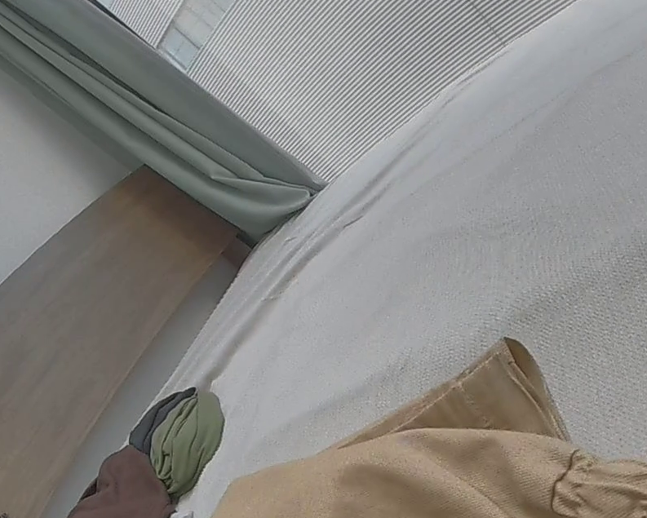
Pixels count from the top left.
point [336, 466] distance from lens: 13.8 cm
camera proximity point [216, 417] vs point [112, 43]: point [216, 417]
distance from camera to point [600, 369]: 11.8 cm
